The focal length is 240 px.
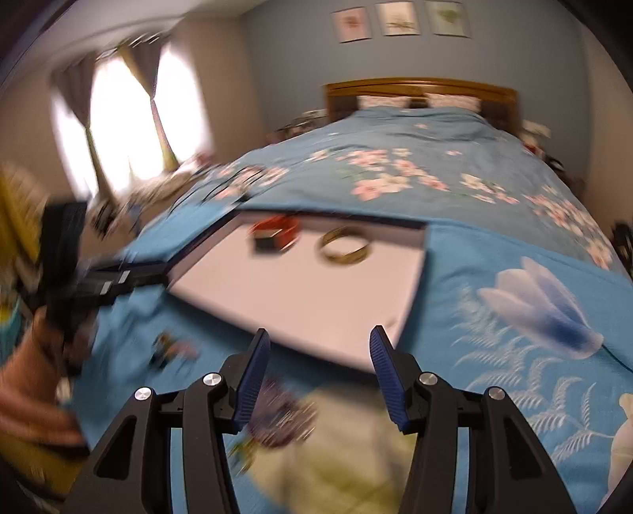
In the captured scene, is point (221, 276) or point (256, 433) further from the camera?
point (221, 276)

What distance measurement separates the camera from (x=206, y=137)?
2.053m

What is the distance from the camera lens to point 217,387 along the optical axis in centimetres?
6.9

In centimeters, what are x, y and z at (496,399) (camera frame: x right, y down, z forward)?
(6.0, 4.2, 5.7)

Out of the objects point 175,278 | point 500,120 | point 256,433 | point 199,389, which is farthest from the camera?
point 500,120

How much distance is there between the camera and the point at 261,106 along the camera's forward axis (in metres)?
2.411

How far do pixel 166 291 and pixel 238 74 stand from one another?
115.28 inches

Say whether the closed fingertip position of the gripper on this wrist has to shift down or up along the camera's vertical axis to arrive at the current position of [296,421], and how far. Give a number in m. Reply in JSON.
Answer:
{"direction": "down", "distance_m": 0.065}

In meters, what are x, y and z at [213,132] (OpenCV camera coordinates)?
(-1.083, -1.472, 2.044)

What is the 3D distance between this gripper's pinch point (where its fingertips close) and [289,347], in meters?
0.068

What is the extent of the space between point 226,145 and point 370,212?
2.425m

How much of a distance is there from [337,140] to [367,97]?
1.220 metres

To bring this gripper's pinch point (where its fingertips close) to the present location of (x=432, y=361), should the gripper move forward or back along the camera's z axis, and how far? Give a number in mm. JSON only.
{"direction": "forward", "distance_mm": 31}

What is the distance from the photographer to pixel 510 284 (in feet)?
0.633

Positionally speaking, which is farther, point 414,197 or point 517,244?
point 414,197

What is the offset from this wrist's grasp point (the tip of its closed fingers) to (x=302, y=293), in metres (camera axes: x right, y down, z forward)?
(-0.016, -0.017, 0.112)

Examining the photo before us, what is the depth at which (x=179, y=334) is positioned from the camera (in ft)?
0.737

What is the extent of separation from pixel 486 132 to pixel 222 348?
1850 millimetres

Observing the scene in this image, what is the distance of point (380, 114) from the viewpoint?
155.9 centimetres

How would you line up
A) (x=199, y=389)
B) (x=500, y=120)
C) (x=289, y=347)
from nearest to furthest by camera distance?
(x=199, y=389) < (x=289, y=347) < (x=500, y=120)

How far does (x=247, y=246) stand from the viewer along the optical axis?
13.03 inches

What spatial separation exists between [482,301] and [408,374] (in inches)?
6.45

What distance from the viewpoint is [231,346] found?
0.205m

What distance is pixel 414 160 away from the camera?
0.743 metres

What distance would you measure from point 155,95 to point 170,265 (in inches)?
104.15

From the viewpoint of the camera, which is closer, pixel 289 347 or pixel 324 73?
pixel 289 347

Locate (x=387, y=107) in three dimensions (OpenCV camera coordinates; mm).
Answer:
(568, -1349, 1577)
